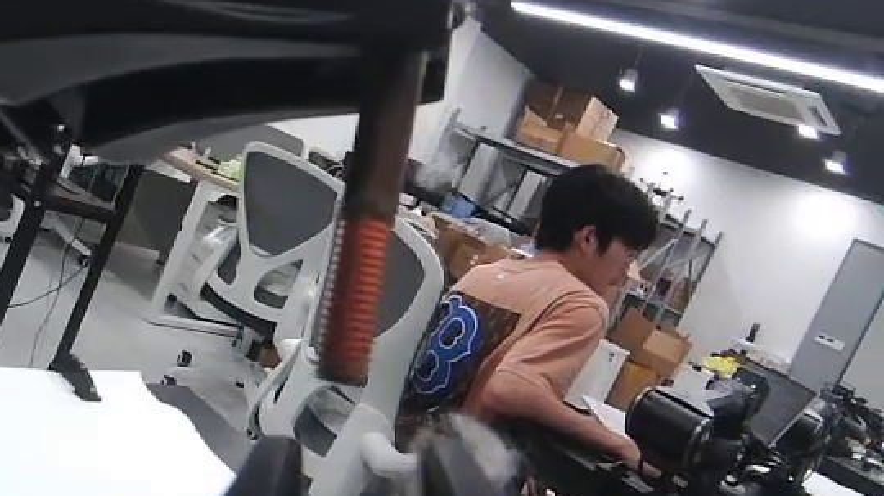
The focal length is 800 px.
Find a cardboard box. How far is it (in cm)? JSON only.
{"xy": [657, 349], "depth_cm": 673.1}
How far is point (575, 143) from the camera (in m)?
7.249
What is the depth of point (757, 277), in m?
6.617
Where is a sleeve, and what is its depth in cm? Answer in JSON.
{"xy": [547, 357], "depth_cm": 157.2}
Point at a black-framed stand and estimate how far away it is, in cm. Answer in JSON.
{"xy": [41, 193], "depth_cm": 213.1}
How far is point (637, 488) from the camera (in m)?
1.322
